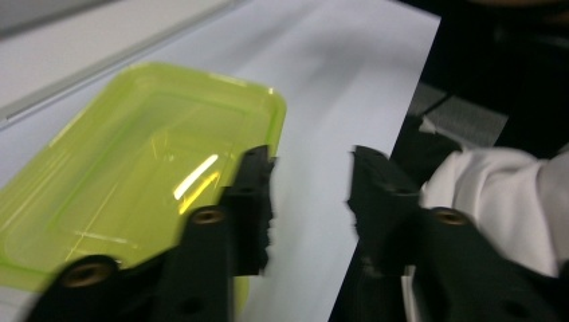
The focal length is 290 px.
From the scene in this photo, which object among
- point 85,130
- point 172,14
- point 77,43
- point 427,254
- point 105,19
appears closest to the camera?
point 427,254

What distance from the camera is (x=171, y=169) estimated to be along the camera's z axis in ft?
0.678

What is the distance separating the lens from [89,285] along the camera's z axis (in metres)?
0.055

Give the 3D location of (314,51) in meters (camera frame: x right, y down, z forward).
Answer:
(0.036, -0.131, 0.346)

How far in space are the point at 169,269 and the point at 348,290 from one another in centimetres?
15.0

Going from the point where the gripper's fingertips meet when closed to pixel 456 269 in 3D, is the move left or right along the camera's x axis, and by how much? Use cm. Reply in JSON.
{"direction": "right", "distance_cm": 2.3}

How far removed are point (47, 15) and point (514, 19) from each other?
47.9 cm

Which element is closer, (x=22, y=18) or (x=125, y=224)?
(x=125, y=224)

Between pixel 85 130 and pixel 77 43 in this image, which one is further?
pixel 77 43

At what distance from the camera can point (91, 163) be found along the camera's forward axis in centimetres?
19.9

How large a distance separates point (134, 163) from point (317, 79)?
0.195 meters

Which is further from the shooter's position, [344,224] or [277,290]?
[344,224]

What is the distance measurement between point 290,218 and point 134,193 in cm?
10.4

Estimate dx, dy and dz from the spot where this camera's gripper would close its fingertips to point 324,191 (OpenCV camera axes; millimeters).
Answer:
(20, 15, 102)

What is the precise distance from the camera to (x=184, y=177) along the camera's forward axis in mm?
204

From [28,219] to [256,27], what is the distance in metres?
0.302

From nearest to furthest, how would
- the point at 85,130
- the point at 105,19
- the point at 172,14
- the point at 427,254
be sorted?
the point at 427,254, the point at 85,130, the point at 105,19, the point at 172,14

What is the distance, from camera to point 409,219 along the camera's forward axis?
0.075 m

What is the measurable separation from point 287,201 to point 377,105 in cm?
15.6

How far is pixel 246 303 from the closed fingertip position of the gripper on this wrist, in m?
0.089

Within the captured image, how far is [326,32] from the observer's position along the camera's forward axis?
0.384 meters

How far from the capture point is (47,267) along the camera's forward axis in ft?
0.504

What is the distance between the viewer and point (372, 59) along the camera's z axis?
356 mm

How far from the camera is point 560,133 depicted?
34.1 centimetres

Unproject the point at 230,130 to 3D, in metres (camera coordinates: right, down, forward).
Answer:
(-0.045, -0.025, 0.240)

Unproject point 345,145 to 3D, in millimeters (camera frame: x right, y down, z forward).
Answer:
(52, -14, 251)

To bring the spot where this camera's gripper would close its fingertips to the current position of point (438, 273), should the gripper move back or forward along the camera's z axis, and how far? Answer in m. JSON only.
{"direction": "back", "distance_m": 0.054}
